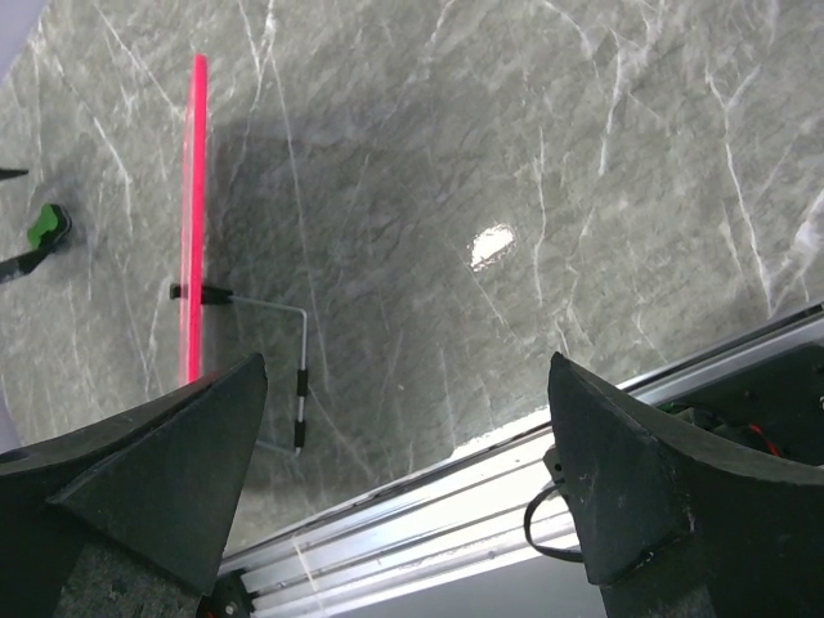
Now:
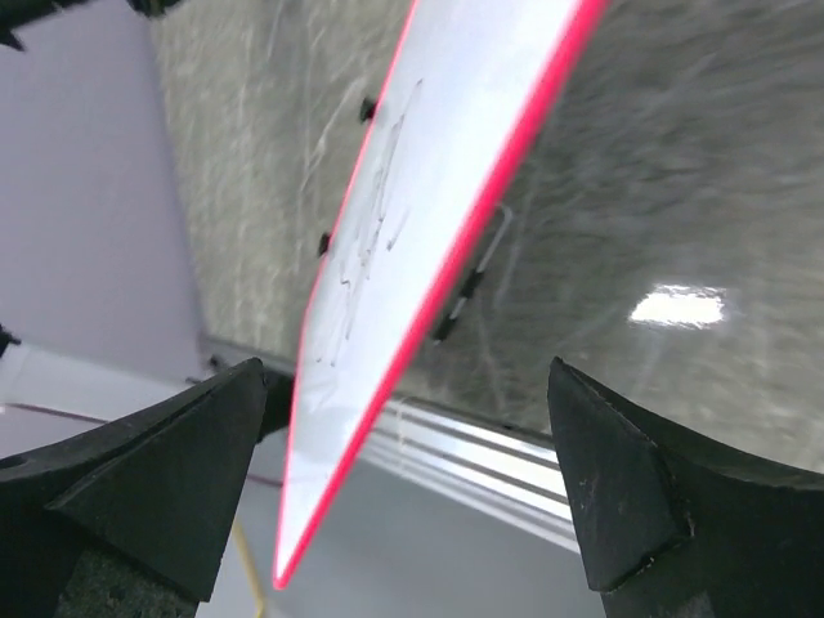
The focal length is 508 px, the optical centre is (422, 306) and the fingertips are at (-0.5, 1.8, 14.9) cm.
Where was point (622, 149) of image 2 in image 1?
[351, 230]
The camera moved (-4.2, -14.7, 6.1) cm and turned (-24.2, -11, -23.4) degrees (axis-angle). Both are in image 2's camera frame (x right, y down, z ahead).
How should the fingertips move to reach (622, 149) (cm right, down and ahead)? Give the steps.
Same point in image 1: (351, 230)
Lens distortion: small
With the camera's turn undone = (351, 230) rotated by (24.2, 11, 23.4) degrees = (536, -20)
Shift in y = -20 - 149 = -169 px
Pixels from centre = -20 - 306 = -326 px
Depth = (focal length · move down - pixels from centre · move ahead) / shift = (508 · (-14.7) - (-326) · 6.1) / (-169) = (-7467.6 - (-1988.6)) / (-169) = -5479 / (-169) = 32.4 cm
Right of the camera ≈ 12.9 cm
Down from the camera ≈ -10.1 cm
From the fingertips = (right, down, depth) - fingertips = (12.9, -10.1, 32.4) - (-0.5, 1.8, 14.9) = (13.4, -11.9, 17.5) cm
Between the fingers? no
